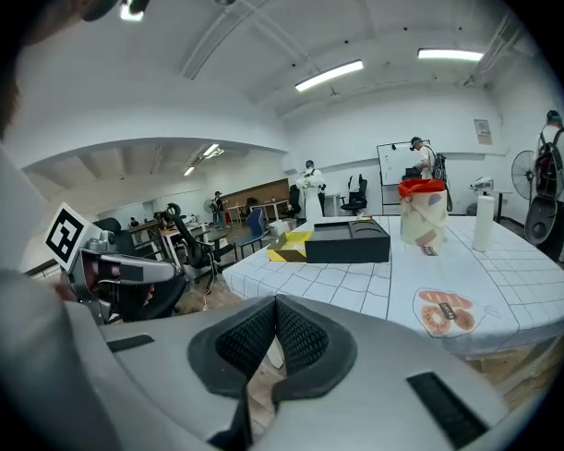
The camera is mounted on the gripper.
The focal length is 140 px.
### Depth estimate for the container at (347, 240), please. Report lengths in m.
~0.39 m

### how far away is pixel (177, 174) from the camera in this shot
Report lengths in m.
~4.53 m

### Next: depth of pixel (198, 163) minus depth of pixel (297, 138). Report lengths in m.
~0.87 m

